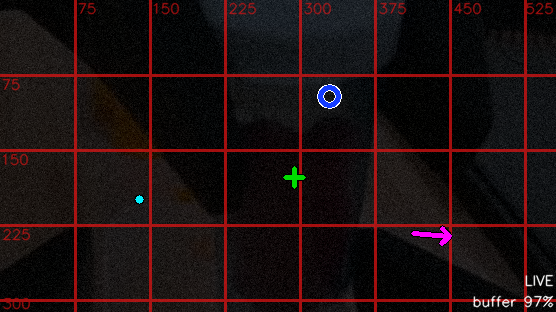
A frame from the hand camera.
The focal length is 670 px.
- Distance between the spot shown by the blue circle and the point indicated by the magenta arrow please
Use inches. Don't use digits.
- fifteen inches
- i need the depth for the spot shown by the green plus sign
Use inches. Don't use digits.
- three inches
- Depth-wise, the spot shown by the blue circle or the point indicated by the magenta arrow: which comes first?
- the spot shown by the blue circle
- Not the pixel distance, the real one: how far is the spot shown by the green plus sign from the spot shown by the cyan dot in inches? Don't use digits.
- twelve inches
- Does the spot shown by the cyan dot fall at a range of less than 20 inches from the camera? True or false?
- true
